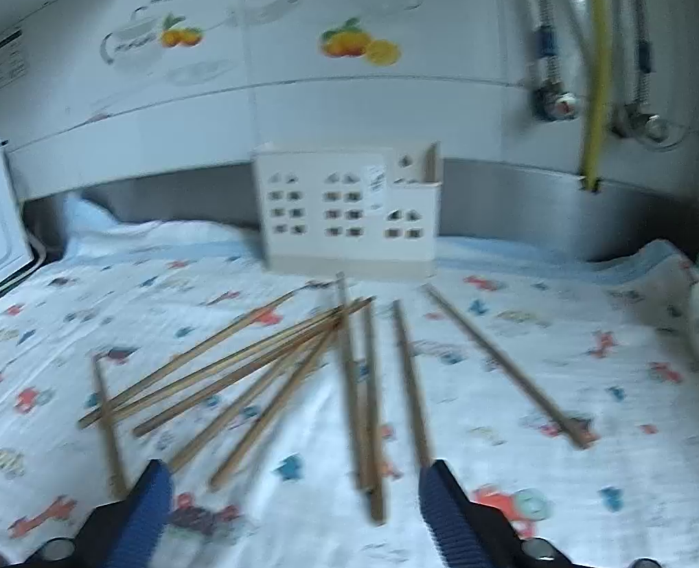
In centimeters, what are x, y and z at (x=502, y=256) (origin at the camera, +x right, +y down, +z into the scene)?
(19.8, -4.1, 52.6)

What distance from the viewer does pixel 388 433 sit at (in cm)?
25.6

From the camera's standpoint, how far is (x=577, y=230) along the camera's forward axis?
52.1 cm

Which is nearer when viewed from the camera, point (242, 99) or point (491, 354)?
point (491, 354)

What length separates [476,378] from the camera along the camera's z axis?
30.6 cm

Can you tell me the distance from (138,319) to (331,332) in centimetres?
20.9

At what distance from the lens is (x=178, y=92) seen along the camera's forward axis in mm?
537

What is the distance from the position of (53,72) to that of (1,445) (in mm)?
618

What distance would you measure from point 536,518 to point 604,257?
0.46 metres

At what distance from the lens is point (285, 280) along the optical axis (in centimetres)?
46.7

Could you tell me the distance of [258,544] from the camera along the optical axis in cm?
18.1

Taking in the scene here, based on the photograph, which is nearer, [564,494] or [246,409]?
[564,494]

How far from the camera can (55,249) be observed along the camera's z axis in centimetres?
65.7

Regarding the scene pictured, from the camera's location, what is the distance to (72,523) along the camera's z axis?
178 mm

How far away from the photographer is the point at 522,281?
459 mm

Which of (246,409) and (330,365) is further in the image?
(330,365)

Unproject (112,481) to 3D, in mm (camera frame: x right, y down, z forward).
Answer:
(-148, 120, 213)

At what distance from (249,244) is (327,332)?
248 mm

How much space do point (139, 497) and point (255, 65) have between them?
56.3 cm

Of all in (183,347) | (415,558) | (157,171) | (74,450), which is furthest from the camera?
(157,171)

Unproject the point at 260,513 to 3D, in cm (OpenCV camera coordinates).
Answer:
(-4.6, 12.3, 19.9)

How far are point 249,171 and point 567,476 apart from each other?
0.51 m

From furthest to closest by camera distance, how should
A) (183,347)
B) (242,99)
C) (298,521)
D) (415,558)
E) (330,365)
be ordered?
(242,99) > (183,347) > (330,365) > (298,521) > (415,558)
